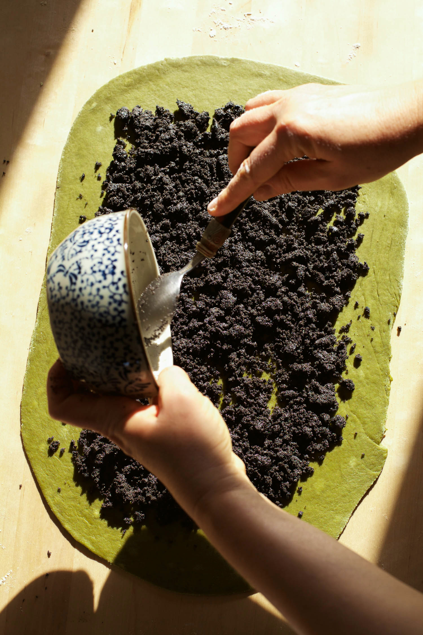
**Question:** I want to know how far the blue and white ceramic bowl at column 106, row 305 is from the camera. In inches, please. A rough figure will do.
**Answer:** 11 in

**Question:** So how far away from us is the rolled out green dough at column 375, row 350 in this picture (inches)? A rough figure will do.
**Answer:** 18 in

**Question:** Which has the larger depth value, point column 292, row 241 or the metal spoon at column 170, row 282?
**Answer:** Point column 292, row 241

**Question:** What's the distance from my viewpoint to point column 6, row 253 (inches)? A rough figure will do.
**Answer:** 19 in

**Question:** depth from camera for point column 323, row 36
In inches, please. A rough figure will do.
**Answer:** 20 in

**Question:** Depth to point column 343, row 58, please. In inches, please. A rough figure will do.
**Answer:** 20 in

